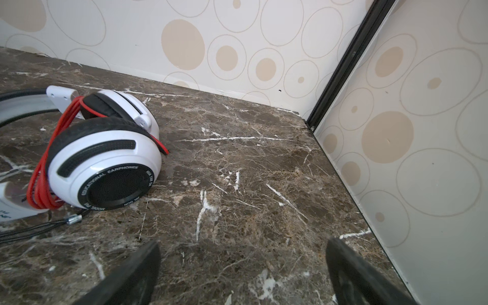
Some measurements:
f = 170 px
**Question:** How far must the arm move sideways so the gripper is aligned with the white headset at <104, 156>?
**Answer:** Estimate: 12.7 centimetres to the left.

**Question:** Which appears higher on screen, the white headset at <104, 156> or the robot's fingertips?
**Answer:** In the image, the white headset at <104, 156> appears higher than the robot's fingertips.

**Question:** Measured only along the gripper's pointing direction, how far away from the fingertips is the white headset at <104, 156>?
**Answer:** 7.9 centimetres along the approach axis.

